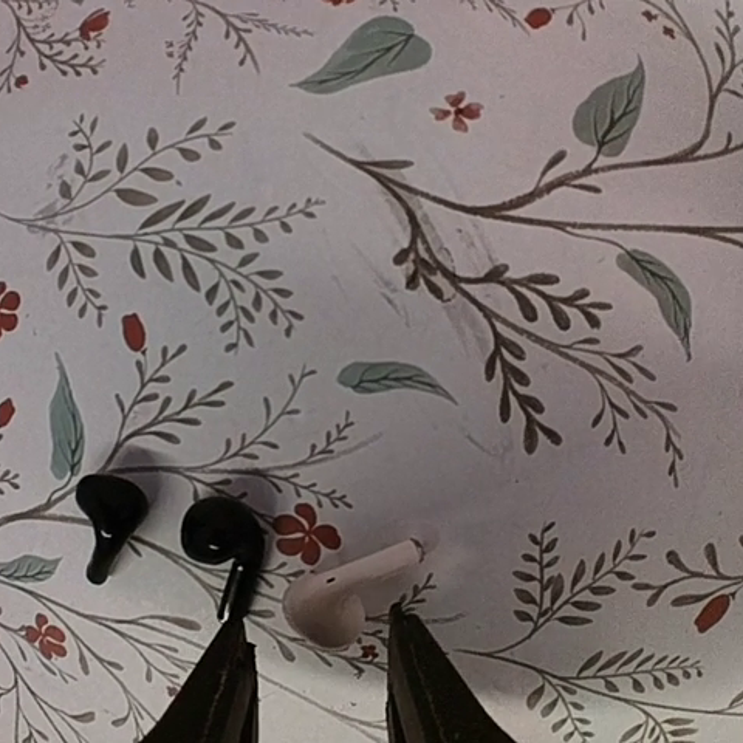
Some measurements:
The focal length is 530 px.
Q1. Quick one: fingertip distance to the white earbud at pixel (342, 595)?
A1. I'd put it at 13 millimetres.

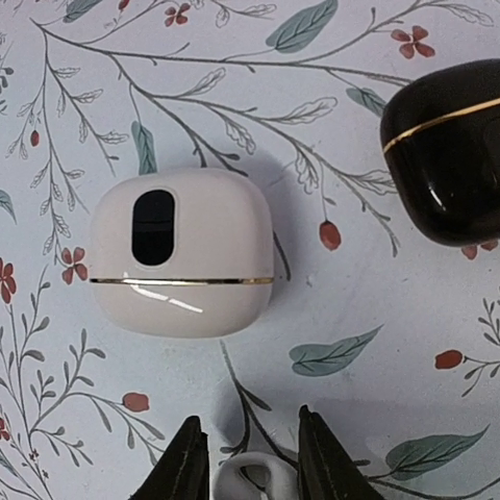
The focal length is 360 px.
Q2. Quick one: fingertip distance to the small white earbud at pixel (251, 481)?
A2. I'd put it at 23 millimetres.

